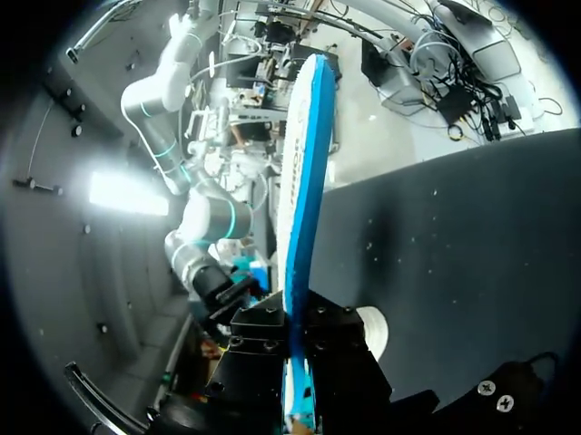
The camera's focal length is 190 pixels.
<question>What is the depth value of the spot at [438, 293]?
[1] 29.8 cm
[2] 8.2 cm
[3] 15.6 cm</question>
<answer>[3] 15.6 cm</answer>
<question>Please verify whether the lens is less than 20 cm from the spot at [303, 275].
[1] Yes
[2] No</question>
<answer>[1] Yes</answer>
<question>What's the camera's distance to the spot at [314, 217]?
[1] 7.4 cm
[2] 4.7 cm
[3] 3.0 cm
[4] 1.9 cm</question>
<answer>[1] 7.4 cm</answer>
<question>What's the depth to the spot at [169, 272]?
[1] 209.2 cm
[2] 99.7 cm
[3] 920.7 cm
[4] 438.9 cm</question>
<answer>[4] 438.9 cm</answer>
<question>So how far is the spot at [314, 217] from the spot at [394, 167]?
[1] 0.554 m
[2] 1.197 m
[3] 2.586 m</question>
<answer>[2] 1.197 m</answer>
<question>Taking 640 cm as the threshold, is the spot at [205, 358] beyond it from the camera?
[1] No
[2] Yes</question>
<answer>[1] No</answer>
